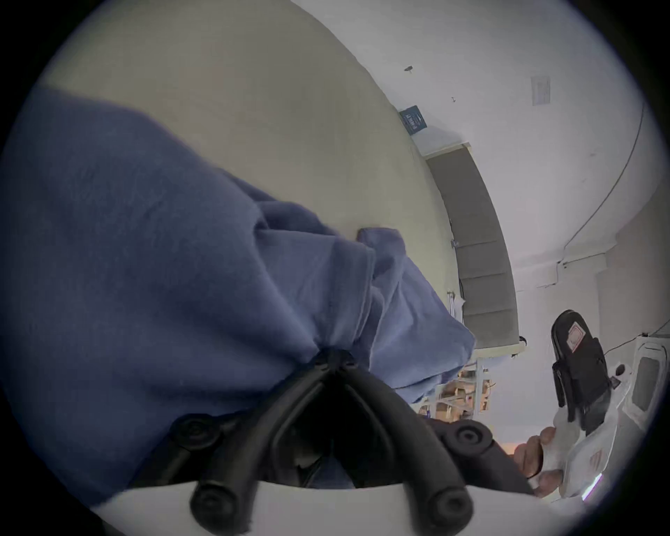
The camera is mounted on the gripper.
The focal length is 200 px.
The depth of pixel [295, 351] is 4 inches.
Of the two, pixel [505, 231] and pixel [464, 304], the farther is pixel [505, 231].
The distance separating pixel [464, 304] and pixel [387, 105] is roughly 35 inches.
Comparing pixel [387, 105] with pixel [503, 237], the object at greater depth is pixel [503, 237].
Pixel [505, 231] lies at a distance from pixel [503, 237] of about 30 inches.
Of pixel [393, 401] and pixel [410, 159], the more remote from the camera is pixel [410, 159].
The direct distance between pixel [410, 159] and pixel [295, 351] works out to 24 inches.
